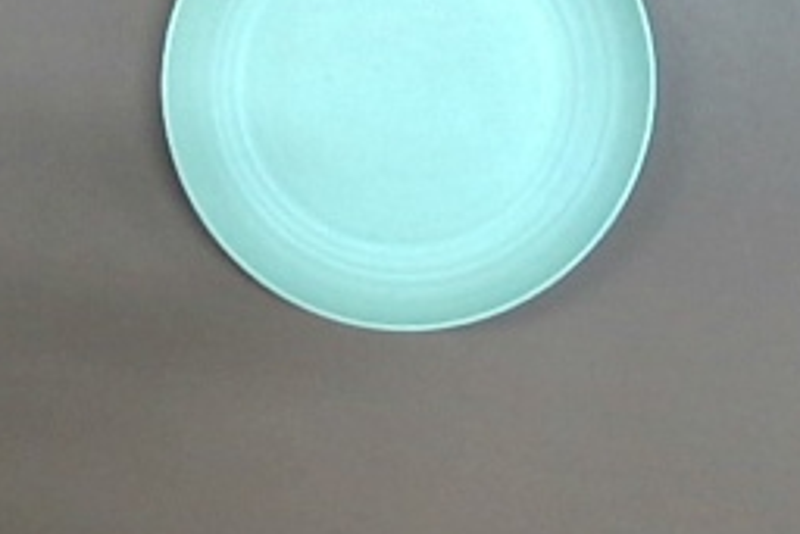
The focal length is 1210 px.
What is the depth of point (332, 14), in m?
0.563
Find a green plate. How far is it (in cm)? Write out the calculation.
Position in the image: (407, 64)
Opposite edges: (164, 84), (654, 84)
Size in pixels = 654 − 164 = 490 px
True size ≈ 22.5 cm
Distance from the camera = focal length × true size ÷ size in pixels = 1210 × 22.5 ÷ 490 = 55.6 cm
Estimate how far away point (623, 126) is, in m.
0.564
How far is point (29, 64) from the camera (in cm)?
56.9
